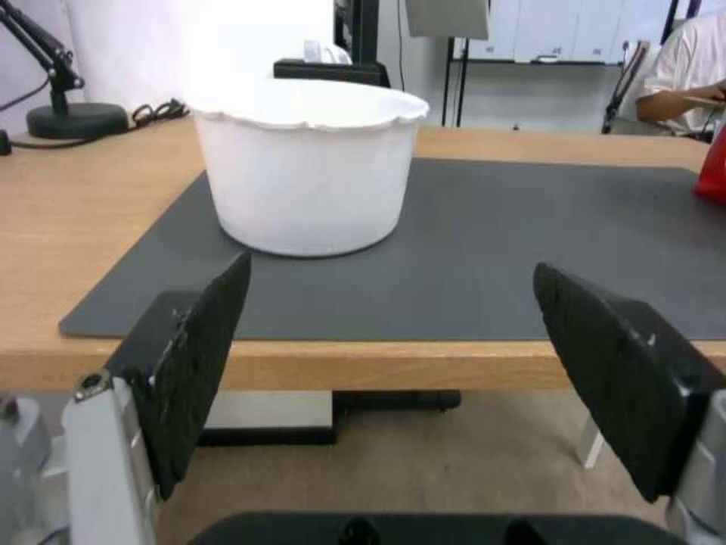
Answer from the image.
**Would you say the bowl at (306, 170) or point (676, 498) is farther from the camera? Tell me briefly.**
It's the bowl at (306, 170).

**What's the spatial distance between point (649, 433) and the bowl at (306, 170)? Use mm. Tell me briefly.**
Best guess: 253 mm.

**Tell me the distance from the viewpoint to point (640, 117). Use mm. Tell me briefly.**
It's 1823 mm away.

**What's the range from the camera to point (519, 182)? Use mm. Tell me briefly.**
546 mm or so.

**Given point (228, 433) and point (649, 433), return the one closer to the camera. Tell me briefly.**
Going with point (649, 433).

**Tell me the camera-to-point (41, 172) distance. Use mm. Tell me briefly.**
480 mm.

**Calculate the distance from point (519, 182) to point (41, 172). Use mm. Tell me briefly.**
roughly 664 mm

